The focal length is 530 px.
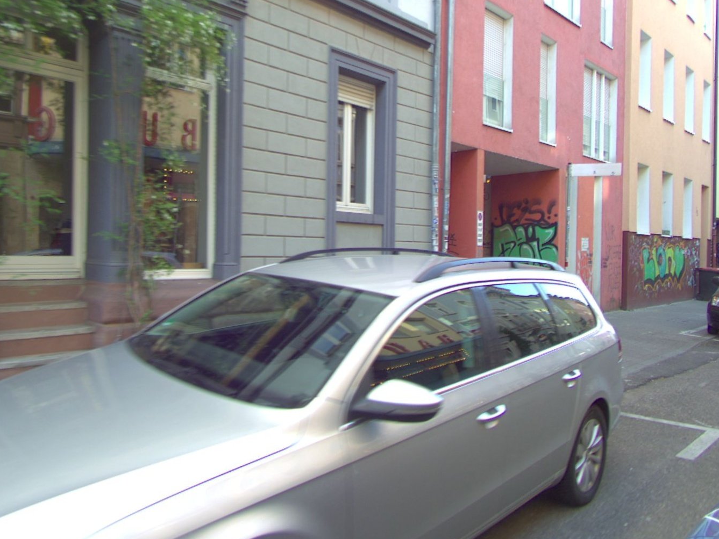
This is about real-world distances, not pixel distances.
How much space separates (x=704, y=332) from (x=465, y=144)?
5995 millimetres

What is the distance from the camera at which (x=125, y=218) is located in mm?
4986

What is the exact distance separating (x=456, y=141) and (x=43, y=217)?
679 centimetres

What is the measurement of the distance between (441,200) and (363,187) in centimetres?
142

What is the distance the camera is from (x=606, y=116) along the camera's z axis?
1383 cm

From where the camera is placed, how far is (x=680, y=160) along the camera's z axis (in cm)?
1715

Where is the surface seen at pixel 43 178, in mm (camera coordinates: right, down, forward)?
(-2830, -781, 4453)

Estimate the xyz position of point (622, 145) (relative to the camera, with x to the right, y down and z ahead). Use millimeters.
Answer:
(6523, -3007, 14268)

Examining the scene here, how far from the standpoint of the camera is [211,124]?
19.5 feet

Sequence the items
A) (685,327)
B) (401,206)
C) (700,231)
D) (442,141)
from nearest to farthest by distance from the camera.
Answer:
(401,206) < (442,141) < (685,327) < (700,231)

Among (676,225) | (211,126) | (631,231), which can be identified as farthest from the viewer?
(676,225)

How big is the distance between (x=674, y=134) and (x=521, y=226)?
24.7 feet

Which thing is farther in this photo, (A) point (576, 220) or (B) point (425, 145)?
(A) point (576, 220)

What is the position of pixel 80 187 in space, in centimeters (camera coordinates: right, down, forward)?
(-298, -84, 538)

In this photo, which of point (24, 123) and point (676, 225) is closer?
point (24, 123)

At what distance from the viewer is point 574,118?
12209 millimetres

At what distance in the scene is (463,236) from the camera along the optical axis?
9872 millimetres

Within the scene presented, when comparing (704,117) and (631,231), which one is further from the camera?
(704,117)

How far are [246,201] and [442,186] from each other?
3850 millimetres

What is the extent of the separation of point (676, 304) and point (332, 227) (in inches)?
495

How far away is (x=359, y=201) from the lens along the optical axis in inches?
310

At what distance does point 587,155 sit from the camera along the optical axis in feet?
41.8

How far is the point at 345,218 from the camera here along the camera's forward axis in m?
7.24
